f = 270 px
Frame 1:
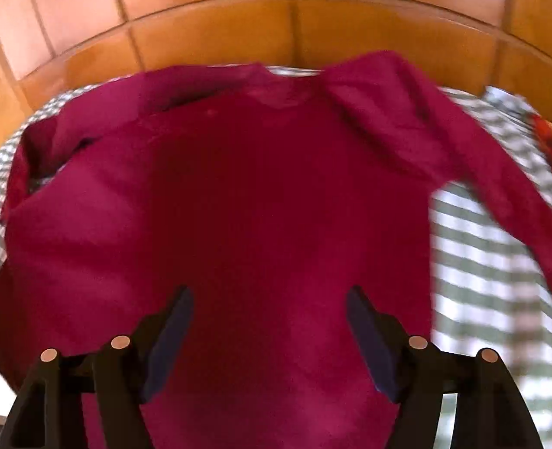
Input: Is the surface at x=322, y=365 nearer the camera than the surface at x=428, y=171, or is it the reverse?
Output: surface at x=322, y=365
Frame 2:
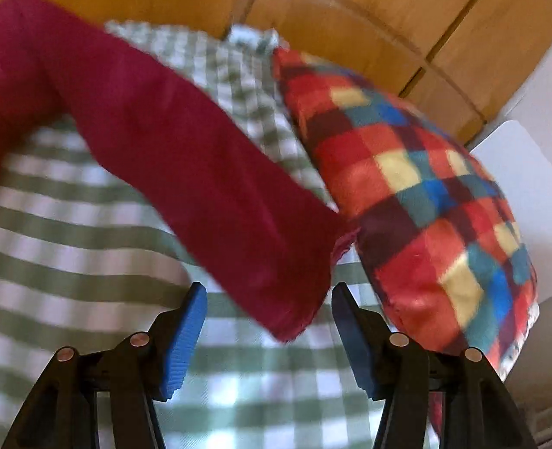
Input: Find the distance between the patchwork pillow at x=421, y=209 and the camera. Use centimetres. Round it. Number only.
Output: 17
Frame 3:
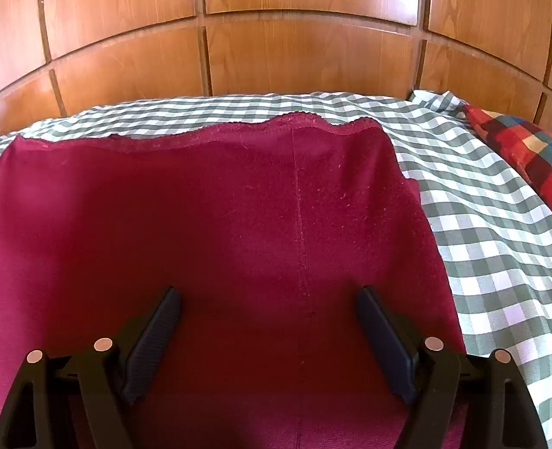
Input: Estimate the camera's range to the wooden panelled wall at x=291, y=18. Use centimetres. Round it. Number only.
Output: 35
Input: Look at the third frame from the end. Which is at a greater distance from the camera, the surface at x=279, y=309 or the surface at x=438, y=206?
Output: surface at x=438, y=206
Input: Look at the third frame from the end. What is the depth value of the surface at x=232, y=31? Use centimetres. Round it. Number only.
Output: 42
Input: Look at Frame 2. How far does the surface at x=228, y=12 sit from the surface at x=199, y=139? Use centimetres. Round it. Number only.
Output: 32
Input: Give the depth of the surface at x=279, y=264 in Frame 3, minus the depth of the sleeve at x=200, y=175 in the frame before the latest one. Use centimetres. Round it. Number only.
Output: -3
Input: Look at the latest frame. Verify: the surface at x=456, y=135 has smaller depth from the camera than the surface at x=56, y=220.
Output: no
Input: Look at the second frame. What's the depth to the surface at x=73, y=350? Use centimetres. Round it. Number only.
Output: 6
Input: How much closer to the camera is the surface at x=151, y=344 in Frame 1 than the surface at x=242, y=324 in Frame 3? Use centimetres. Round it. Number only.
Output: 3
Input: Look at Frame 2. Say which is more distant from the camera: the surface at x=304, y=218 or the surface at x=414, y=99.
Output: surface at x=414, y=99
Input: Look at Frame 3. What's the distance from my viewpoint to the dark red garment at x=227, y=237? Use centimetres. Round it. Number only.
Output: 13
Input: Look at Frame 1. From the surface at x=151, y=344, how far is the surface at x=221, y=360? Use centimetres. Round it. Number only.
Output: 9
